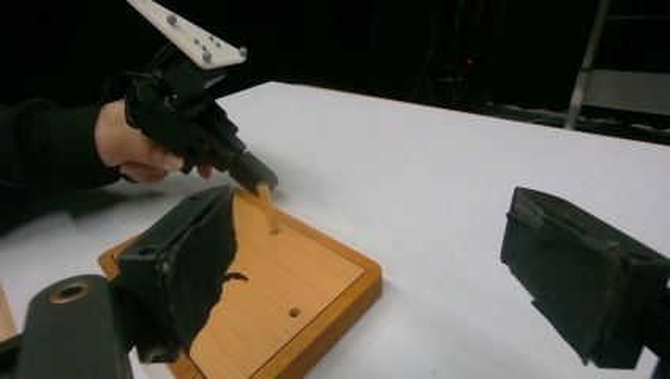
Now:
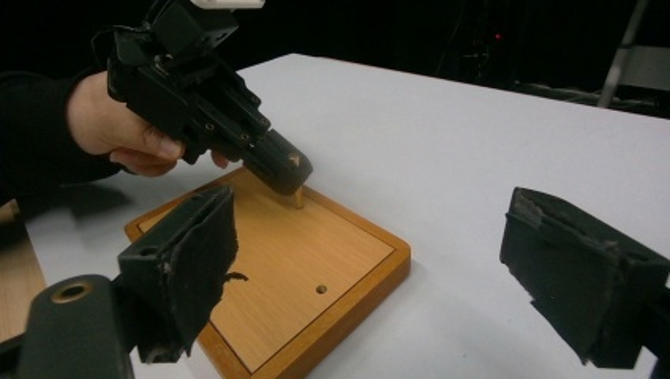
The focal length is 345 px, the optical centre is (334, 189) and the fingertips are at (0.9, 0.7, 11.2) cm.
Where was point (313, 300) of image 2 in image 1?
[286, 324]
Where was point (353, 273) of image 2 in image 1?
[325, 296]
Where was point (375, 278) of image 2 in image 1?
[347, 299]
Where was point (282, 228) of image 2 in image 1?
[256, 253]
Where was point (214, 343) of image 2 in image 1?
[186, 372]
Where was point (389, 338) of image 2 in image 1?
[362, 359]
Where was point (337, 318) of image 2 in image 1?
[310, 340]
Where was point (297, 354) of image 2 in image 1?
[271, 377]
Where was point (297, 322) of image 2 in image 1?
[270, 346]
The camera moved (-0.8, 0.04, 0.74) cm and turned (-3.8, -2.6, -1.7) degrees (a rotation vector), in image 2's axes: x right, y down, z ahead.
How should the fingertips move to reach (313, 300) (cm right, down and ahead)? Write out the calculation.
In image 1: (286, 324)
Lens distortion: small
Without the rotation = (286, 324) rotated by (3.8, 2.6, 1.7) degrees = (299, 296)
Disparity in x = 299 - 313 = -14 px
Pixels from centre = 299 - 334 = -35 px
Depth = (focal length * move right - pixels from centre * move ahead) / disparity = (345 * (-0.8) - (-35) * 0.74) / (-14) = (-276 - (-25.9)) / (-14) = -250.1 / (-14) = 17.9 cm
Right of the camera = (x - centre x) * depth / focal length = (313 - 334) * 17.9 / 345 = -1.1 cm
Down from the camera = (y - centre y) * depth / focal length = (300 - 189) * 17.9 / 345 = 5.8 cm
From the fingertips = (right, down, depth) - fingertips = (-1.1, 5.8, 17.9) - (0.9, 0.7, 11.2) = (-2.0, 5.1, 6.7) cm
If I closed now, would that point be between the fingertips? no
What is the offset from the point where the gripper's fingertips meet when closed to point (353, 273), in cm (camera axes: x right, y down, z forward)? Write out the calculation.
In image 1: (325, 296)
Lens distortion: small
Without the rotation = (325, 296) rotated by (3.8, 2.6, 1.7) degrees = (338, 271)
Disparity in x = 338 - 353 = -15 px
Pixels from centre = 338 - 334 = 4 px
Depth = (focal length * move right - pixels from centre * move ahead) / disparity = (345 * (-0.8) - 4 * 0.74) / (-15) = (-276 - 2.96) / (-15) = -278.96 / (-15) = 18.6 cm
Right of the camera = (x - centre x) * depth / focal length = (353 - 334) * 18.6 / 345 = 1.0 cm
Down from the camera = (y - centre y) * depth / focal length = (273 - 189) * 18.6 / 345 = 4.5 cm
From the fingertips = (right, down, depth) - fingertips = (1.0, 4.5, 18.6) - (0.9, 0.7, 11.2) = (0.1, 3.8, 7.4) cm
If I closed now, would that point be between the fingertips? no
